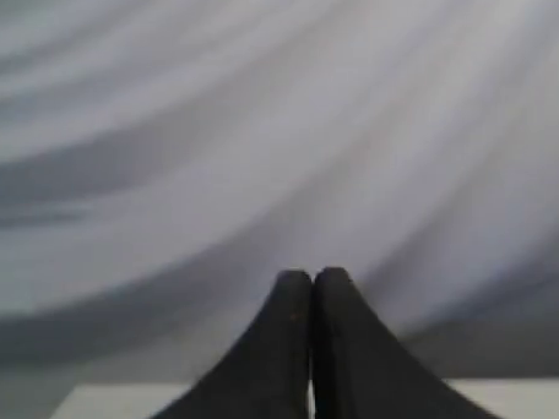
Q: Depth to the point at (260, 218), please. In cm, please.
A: 100.7cm
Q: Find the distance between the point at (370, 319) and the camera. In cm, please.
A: 9.7cm
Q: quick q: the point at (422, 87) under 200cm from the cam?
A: yes
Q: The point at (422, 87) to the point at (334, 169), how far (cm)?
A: 18.7cm
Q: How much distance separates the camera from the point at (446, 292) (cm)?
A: 101.1cm
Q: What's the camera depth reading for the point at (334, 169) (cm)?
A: 95.6cm
